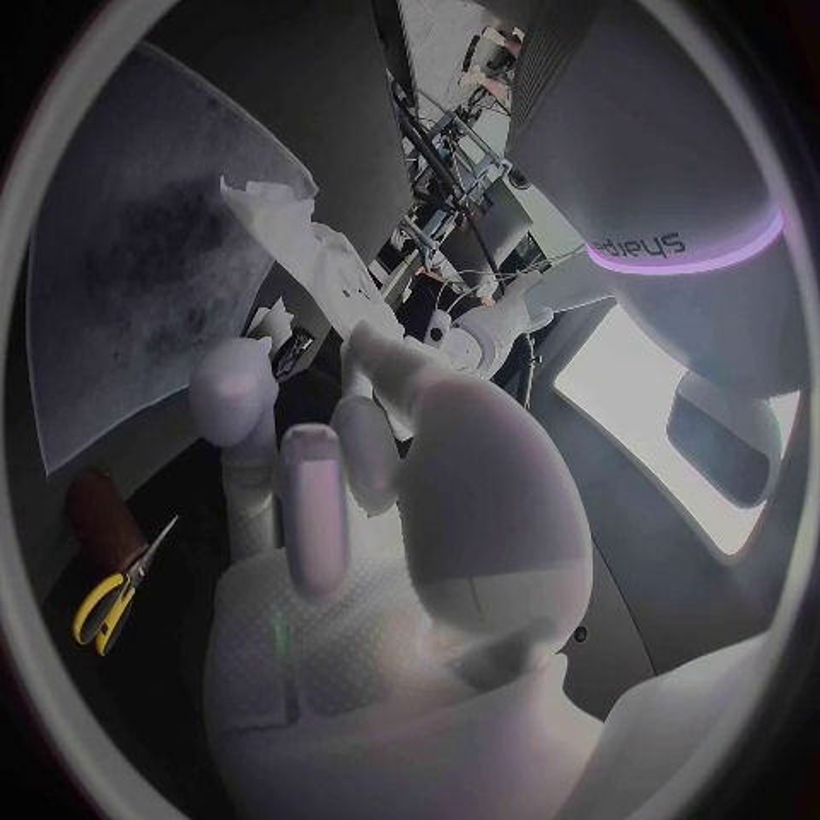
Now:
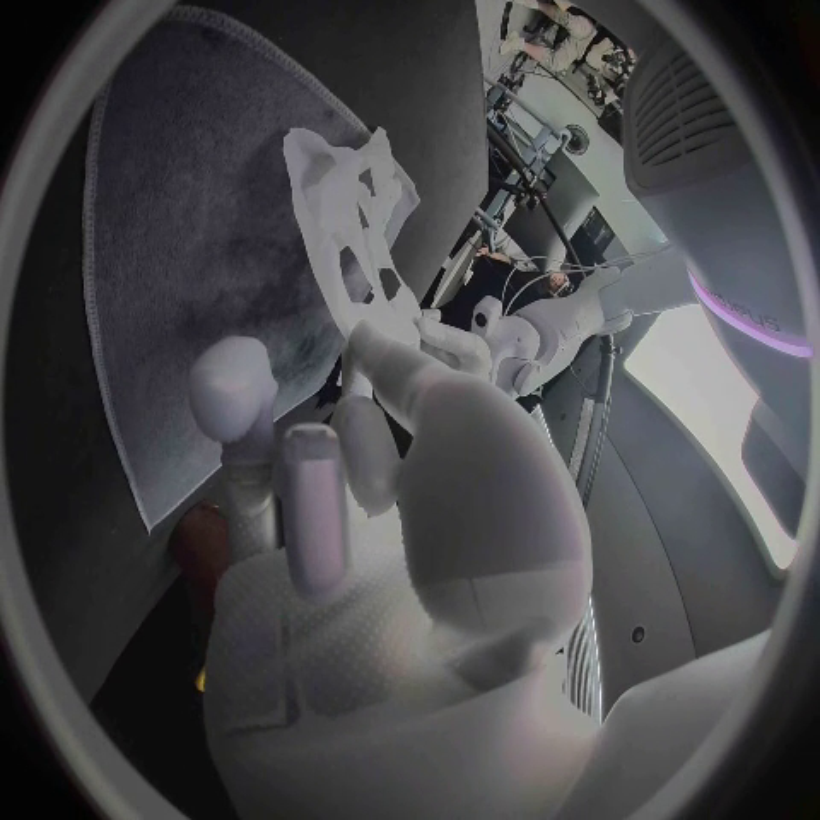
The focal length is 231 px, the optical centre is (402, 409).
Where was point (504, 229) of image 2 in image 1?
[441, 251]
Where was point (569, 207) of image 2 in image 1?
[504, 232]
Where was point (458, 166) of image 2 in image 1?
[370, 164]
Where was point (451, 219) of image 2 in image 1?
[369, 221]
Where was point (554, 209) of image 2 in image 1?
[485, 231]
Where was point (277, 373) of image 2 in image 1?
[167, 340]
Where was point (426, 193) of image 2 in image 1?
[331, 185]
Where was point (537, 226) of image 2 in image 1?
[470, 248]
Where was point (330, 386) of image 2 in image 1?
hidden
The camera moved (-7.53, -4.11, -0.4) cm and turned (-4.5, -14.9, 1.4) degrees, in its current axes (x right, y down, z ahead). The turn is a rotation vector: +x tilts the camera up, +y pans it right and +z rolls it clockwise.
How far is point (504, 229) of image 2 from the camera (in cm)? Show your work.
In image 1: (441, 251)
Lens distortion: too large to triangulate
Depth ≈ 103.8 cm
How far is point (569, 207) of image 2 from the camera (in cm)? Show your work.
In image 1: (504, 232)
Lens distortion: too large to triangulate
Depth ≈ 81.7 cm
